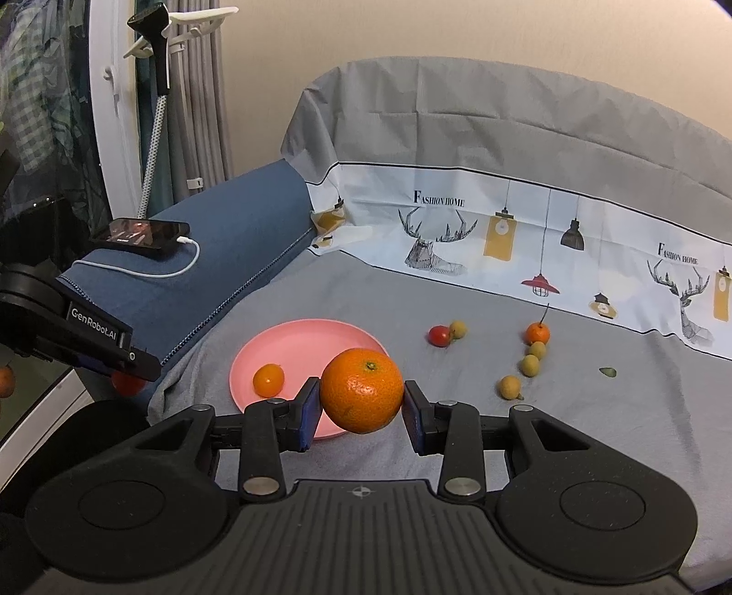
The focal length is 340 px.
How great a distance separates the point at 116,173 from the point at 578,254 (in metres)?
1.365

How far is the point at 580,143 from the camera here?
0.569 m

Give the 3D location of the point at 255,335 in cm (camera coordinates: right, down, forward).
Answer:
(-15.1, 4.0, 46.4)

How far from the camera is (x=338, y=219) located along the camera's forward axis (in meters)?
0.763

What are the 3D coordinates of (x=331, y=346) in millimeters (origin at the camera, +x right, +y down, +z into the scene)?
(-44, 54, 463)

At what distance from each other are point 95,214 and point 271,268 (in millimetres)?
1715

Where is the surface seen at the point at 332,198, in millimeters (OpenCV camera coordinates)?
(-66, -232, 707)

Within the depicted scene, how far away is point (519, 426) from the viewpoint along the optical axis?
0.260 feet

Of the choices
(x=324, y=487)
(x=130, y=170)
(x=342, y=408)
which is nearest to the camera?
(x=324, y=487)

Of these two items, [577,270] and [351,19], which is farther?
[351,19]

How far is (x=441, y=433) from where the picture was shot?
93 mm

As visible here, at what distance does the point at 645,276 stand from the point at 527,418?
0.755 m

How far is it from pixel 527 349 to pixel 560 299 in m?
0.175

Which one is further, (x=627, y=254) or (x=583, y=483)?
(x=627, y=254)

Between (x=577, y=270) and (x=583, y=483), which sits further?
(x=577, y=270)

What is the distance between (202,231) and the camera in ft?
1.514

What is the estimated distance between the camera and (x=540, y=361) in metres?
0.445

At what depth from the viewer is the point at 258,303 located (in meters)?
0.520

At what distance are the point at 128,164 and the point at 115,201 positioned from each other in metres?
0.134

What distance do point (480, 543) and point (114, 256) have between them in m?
0.479

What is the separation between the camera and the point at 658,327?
0.467 meters

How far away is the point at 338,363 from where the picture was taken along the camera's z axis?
0.431 ft

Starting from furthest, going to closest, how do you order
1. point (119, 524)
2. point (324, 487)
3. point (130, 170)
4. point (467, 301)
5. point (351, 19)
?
point (130, 170)
point (351, 19)
point (467, 301)
point (324, 487)
point (119, 524)
